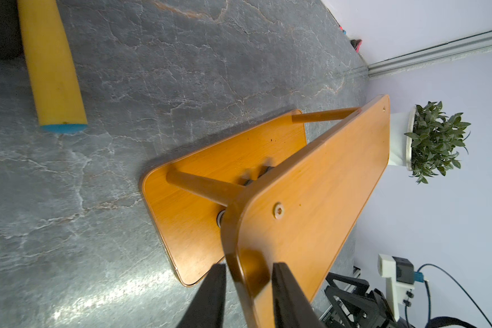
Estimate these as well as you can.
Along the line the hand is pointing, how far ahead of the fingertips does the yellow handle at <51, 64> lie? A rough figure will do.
7 centimeters
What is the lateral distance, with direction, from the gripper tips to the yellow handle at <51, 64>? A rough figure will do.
left by 13 centimeters
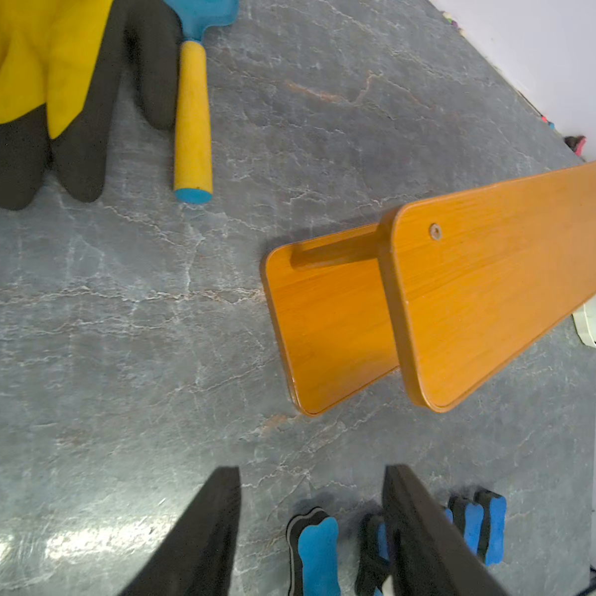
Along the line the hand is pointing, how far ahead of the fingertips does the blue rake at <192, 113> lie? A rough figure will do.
19 centimeters
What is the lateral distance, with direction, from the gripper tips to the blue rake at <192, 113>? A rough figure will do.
left by 8 centimeters
